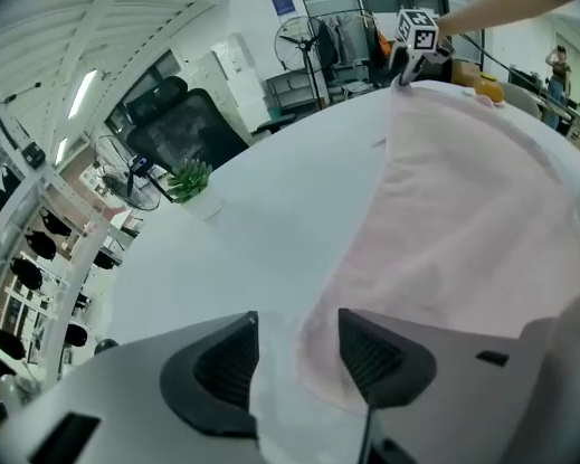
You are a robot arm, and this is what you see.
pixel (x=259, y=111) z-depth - 2.475 metres
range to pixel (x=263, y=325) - 0.136 metres
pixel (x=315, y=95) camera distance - 2.183 metres
